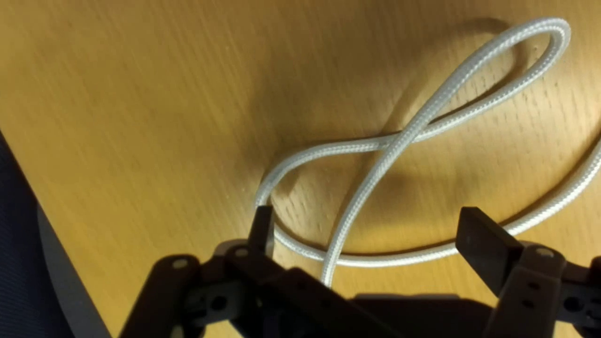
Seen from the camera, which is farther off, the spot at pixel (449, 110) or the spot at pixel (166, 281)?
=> The spot at pixel (449, 110) is more distant.
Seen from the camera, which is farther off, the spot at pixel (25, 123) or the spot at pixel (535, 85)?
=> The spot at pixel (25, 123) is more distant.
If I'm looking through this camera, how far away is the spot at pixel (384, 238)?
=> Close to 189 millimeters.
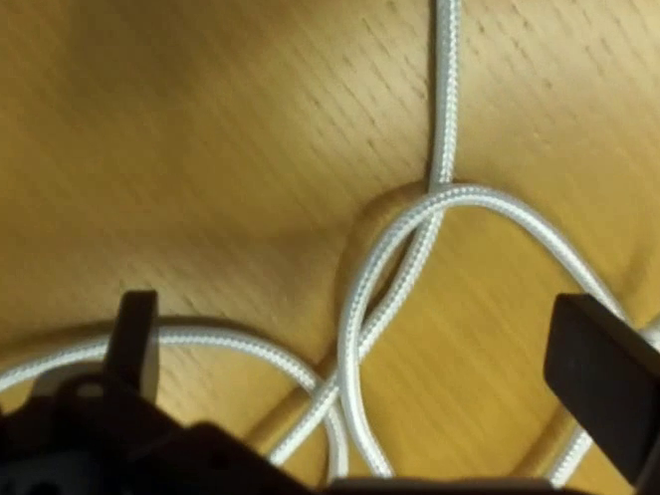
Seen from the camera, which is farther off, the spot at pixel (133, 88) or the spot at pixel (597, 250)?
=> The spot at pixel (597, 250) is more distant.
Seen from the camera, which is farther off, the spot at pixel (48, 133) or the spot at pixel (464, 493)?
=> The spot at pixel (48, 133) is more distant.
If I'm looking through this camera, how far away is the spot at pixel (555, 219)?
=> Close to 229 millimeters.
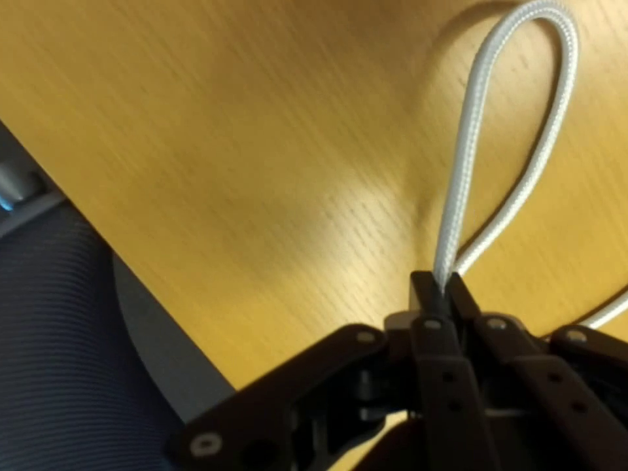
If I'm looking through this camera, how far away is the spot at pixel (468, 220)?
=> Close to 216 millimeters.
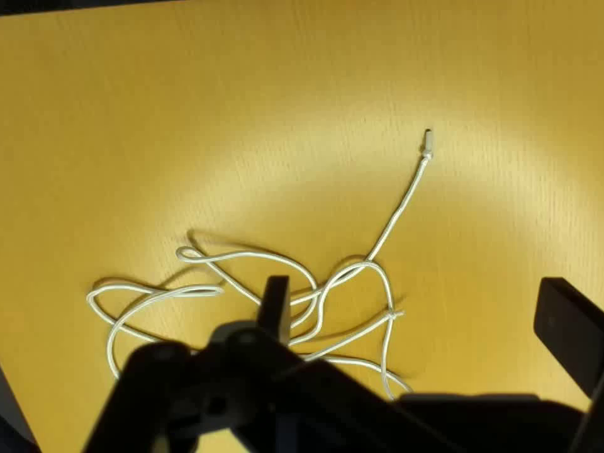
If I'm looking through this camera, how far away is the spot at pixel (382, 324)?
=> Close to 559 millimeters.
